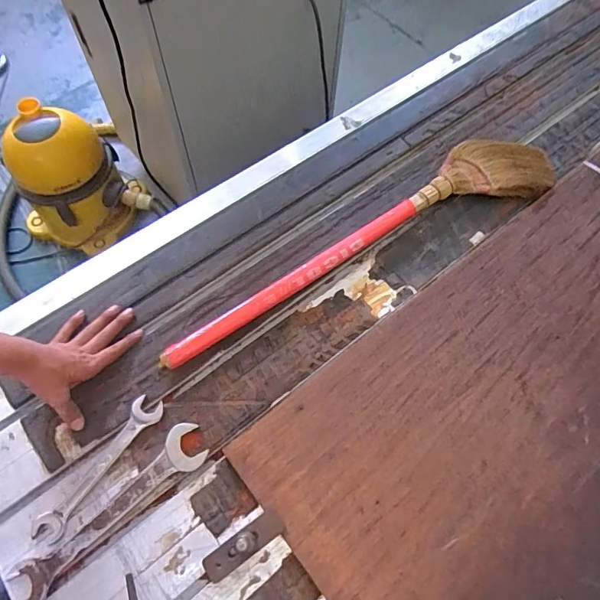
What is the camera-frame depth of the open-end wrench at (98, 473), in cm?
54.7
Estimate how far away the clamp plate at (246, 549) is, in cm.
51.2
